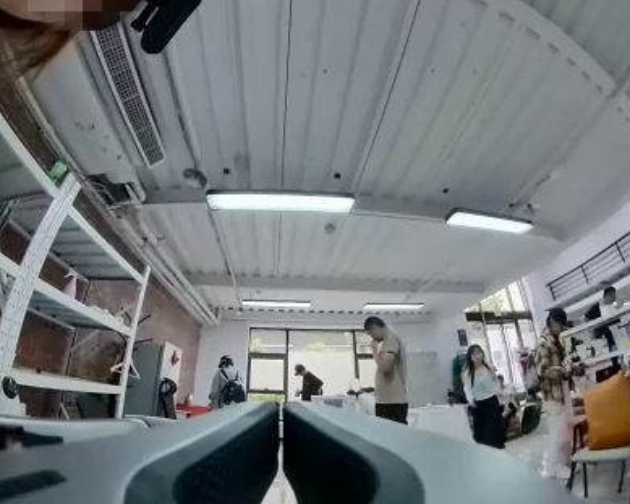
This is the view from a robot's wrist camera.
### how far away is the spot at 386,295 from the camera in this shot
I need it in m.
4.9 metres

### How far do you reckon the spot at 350,125 is from the spot at 418,365 (m)?
5.3 metres

### Along the viewing direction, how far away is the spot at 418,365 (m)?
5.2 metres

### How far away from the viewer does the spot at 146,347 sit (m)?
2.1 metres

